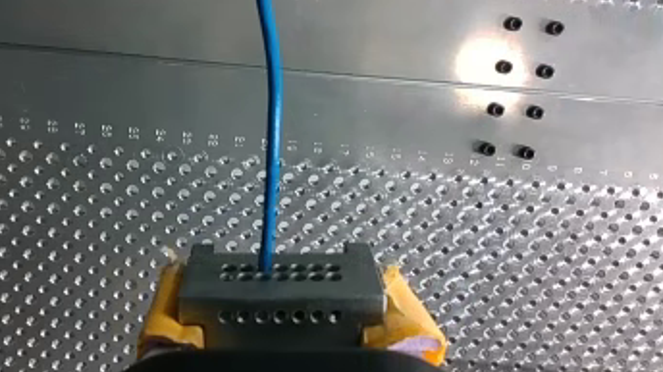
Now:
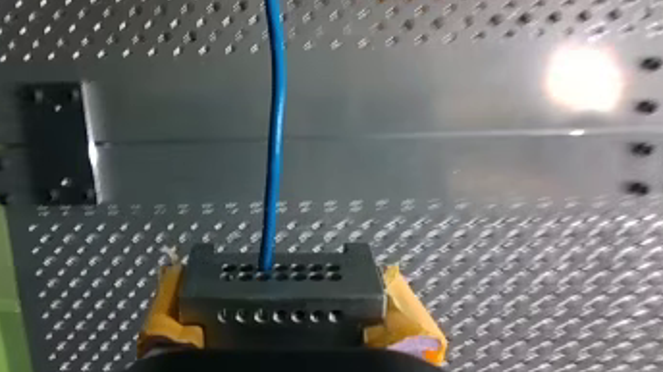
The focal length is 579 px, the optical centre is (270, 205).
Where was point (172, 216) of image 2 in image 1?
[11, 131]
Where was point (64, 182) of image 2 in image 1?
out of view
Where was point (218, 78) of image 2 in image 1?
out of view
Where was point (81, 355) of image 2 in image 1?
out of view
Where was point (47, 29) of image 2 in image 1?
out of view
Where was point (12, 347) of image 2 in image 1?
out of view
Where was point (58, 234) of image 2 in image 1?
out of view
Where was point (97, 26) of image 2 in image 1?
out of view
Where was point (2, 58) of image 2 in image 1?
out of view
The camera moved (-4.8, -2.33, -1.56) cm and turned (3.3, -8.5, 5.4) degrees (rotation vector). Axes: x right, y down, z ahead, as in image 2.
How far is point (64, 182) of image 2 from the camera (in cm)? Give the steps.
Match in image 1: out of view, so can't triangulate
Depth by eye: about 47.3 cm
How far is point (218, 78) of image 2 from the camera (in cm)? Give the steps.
Match in image 1: out of view, so can't triangulate
Depth by eye: about 44.3 cm
